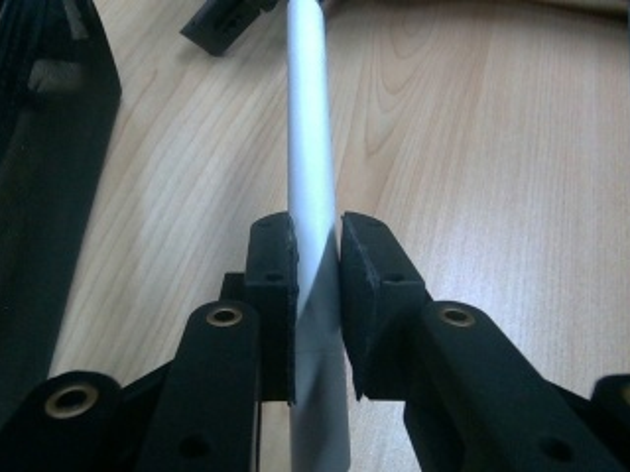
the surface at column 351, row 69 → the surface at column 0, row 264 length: 0.198 metres
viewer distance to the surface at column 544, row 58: 0.260 metres
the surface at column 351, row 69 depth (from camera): 0.244 metres
